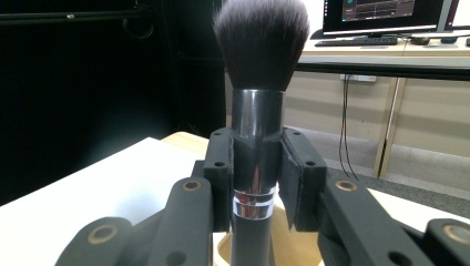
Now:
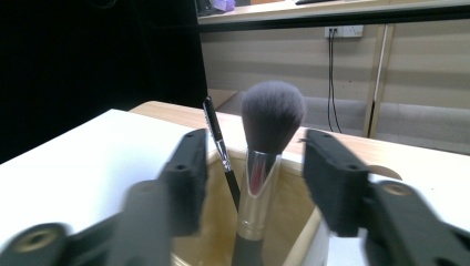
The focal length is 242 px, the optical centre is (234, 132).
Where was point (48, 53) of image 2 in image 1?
[90, 77]
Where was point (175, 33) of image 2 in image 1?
[202, 64]
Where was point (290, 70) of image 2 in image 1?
[306, 105]
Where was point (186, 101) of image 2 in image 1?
[205, 126]
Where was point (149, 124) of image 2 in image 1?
[180, 156]
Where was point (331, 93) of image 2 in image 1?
[344, 129]
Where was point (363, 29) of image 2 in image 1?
[377, 74]
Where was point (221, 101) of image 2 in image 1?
hidden
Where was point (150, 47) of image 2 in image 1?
[177, 74]
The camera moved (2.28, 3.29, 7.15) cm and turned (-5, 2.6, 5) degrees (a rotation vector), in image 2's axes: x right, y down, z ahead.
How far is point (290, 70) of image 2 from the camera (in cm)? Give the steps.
In image 1: (306, 105)
Lens distortion: small
With the camera's turn undone = (306, 105) rotated by (5, -2.6, -5) degrees = (292, 78)
Disparity in y = 78 - 70 = 8 px, too small to triangulate
Estimated depth ≈ 137.9 cm
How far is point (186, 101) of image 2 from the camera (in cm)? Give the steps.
In image 1: (205, 126)
Lens distortion: small
With the camera's turn undone = (205, 126) rotated by (5, -2.6, -5) degrees = (192, 108)
Disparity in y = 108 - 101 = 7 px, too small to triangulate
Estimated depth ≈ 140.1 cm
